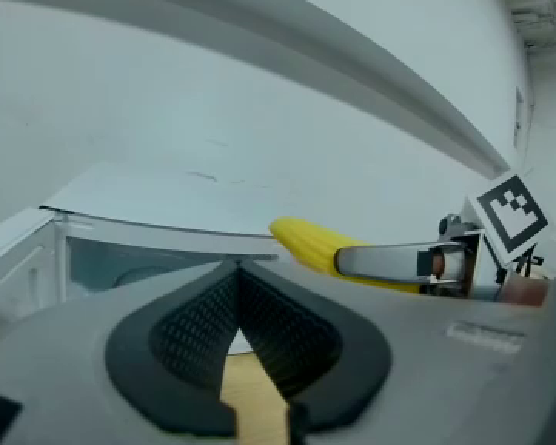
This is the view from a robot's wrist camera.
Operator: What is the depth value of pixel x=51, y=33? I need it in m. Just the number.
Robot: 0.268
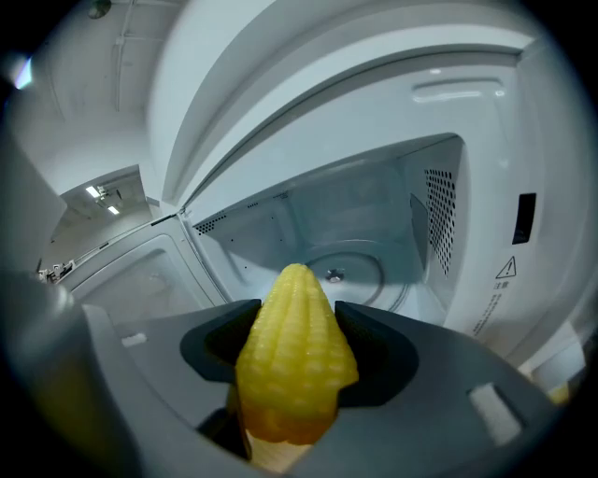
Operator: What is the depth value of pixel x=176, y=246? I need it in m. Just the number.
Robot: 0.175
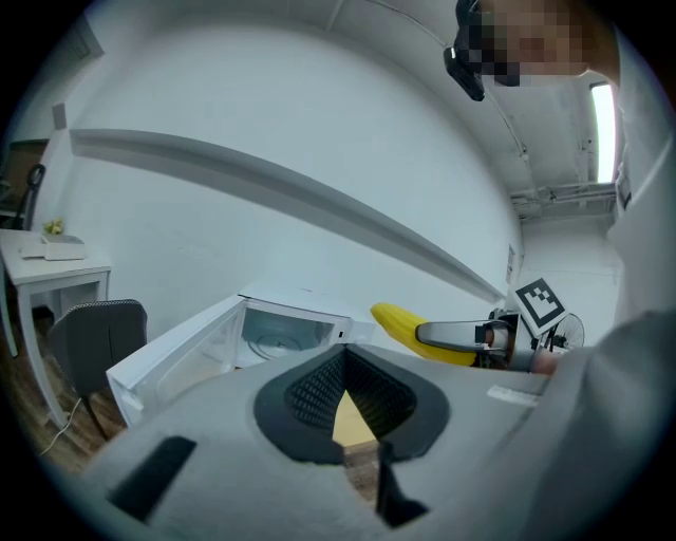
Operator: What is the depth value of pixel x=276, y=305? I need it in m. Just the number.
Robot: 0.444
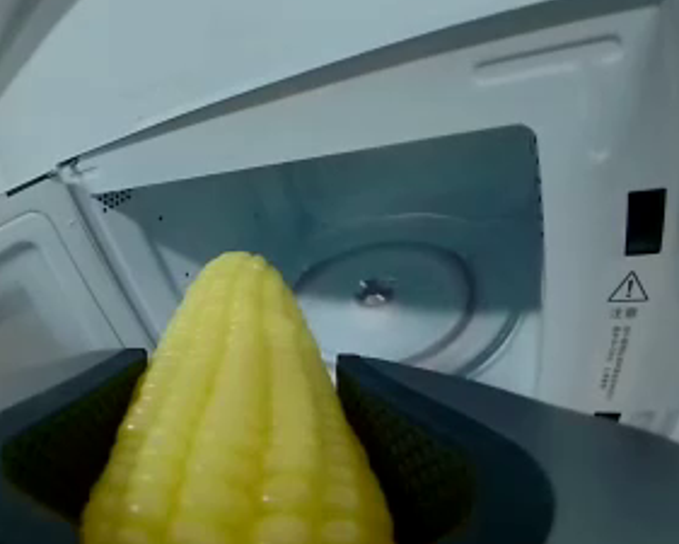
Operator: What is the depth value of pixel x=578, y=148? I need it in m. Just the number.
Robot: 0.099
